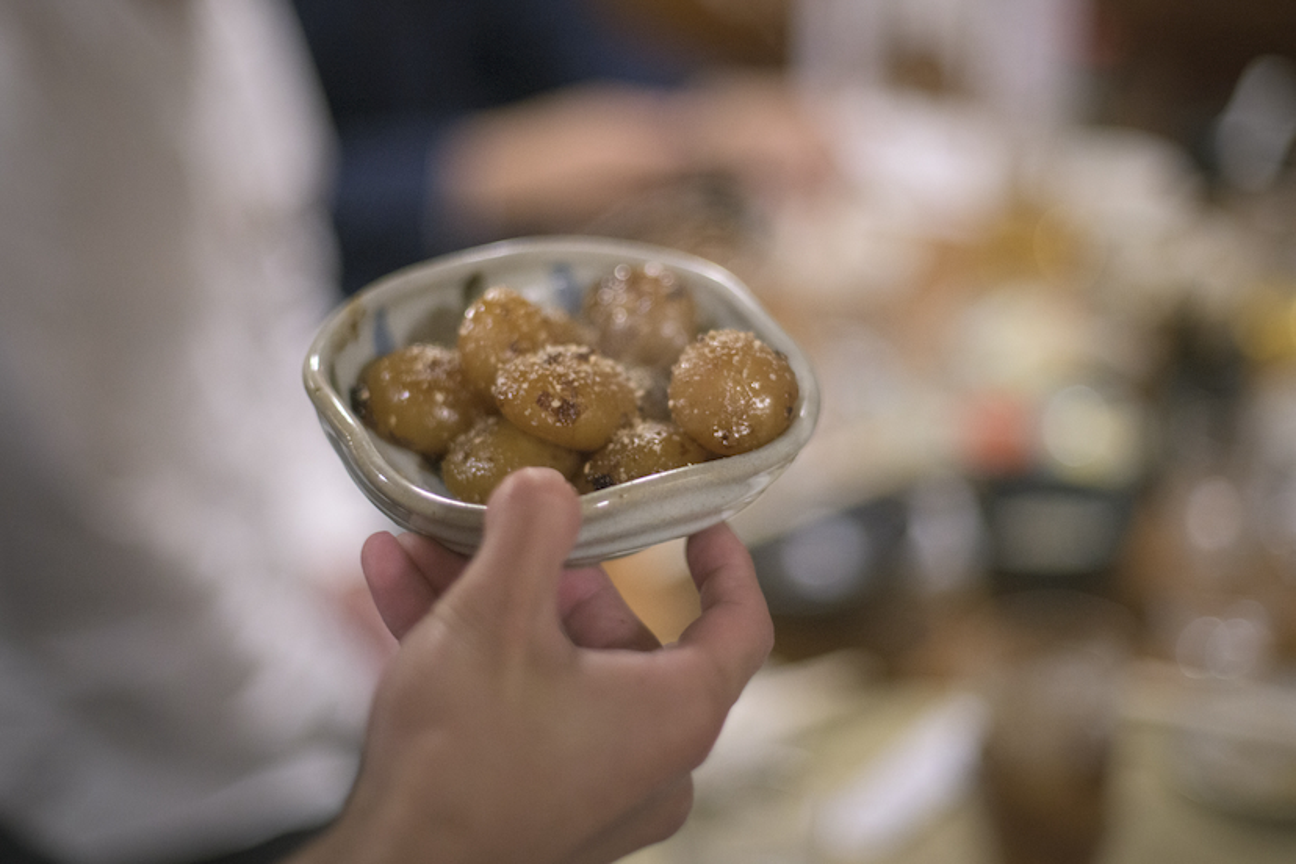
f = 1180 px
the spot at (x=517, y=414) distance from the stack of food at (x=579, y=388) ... 1.7 cm.
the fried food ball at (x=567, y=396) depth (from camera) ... 29.6 cm.
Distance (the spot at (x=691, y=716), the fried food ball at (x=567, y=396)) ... 8.4 cm.
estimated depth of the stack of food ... 29.9 cm.
